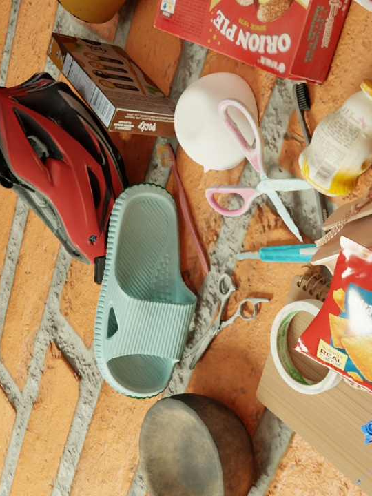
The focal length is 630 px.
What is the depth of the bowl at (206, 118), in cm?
73.3
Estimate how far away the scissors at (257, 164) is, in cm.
67.7
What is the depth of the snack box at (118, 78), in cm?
81.7
